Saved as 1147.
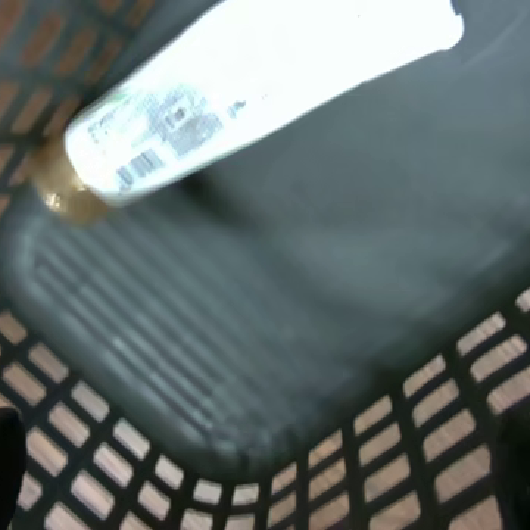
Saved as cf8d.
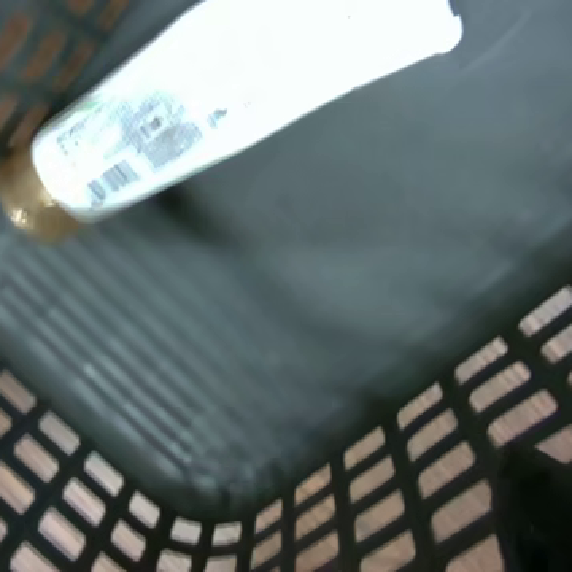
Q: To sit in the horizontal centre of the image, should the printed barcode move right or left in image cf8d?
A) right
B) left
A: A
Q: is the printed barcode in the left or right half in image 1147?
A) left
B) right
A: A
